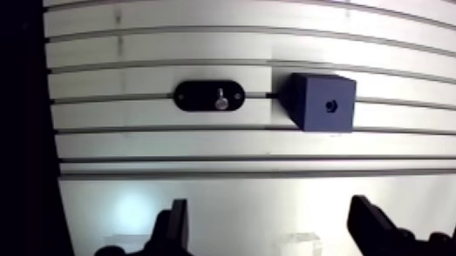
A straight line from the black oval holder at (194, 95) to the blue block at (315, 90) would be 6.7 inches long.
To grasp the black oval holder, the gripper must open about 1.8 inches.
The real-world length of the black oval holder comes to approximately 4.2 inches.
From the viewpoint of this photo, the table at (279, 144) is 20.5 inches away.
